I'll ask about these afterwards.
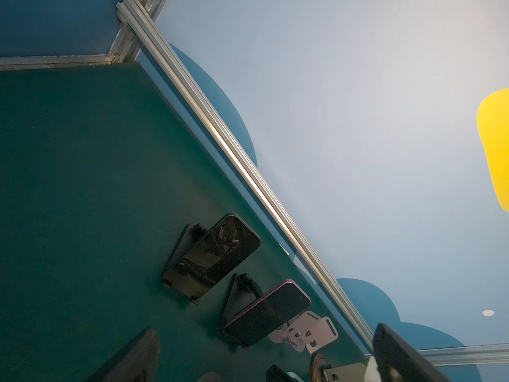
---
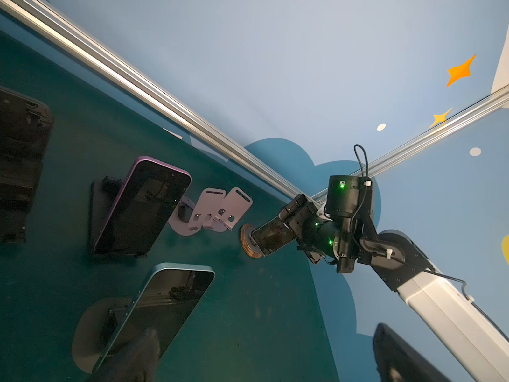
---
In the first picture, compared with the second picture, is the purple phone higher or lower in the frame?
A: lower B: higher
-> A
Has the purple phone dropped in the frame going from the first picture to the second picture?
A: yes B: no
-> B
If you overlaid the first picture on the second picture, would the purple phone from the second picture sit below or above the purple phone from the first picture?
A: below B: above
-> B
